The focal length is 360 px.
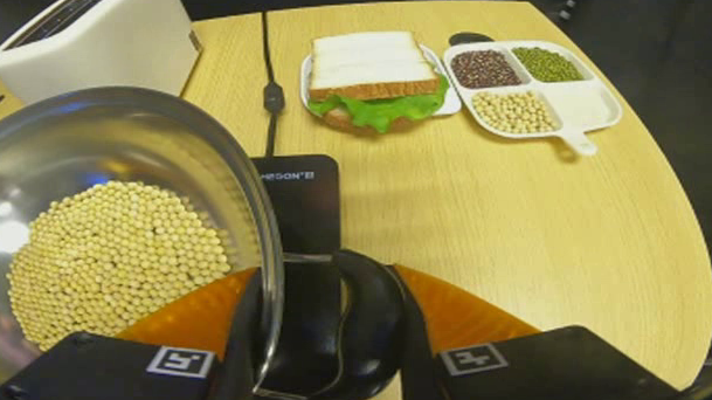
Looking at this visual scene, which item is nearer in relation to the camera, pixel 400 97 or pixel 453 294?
pixel 453 294

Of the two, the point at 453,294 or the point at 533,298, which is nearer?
the point at 453,294

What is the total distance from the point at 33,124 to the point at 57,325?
0.489 feet

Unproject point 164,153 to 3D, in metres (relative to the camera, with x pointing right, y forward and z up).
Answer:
(-0.111, 0.182, 0.028)

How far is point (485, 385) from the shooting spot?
5.9 cm

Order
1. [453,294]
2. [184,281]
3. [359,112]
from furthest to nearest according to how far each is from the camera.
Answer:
[359,112] > [184,281] > [453,294]

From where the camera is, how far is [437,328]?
0.094 meters

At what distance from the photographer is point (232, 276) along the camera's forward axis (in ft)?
0.421

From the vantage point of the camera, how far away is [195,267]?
0.172 metres

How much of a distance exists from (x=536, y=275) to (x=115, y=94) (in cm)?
29.0

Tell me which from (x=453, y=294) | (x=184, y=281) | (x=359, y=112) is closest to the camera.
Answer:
(x=453, y=294)

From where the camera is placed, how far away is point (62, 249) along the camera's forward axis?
16.3cm

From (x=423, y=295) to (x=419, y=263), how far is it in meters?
0.100

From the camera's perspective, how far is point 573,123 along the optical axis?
267 mm

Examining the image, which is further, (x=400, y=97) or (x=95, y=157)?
(x=400, y=97)

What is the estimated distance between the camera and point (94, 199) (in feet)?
0.608

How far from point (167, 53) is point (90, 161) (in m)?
0.156

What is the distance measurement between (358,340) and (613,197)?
10.15 inches

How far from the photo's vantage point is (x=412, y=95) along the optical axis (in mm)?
268

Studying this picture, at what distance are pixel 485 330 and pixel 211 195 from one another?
0.156 metres

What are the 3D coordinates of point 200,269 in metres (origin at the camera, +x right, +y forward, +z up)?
(-0.081, 0.172, -0.044)

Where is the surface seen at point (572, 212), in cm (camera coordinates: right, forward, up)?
(16.6, 23.0, -1.7)

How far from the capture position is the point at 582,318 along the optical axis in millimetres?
186
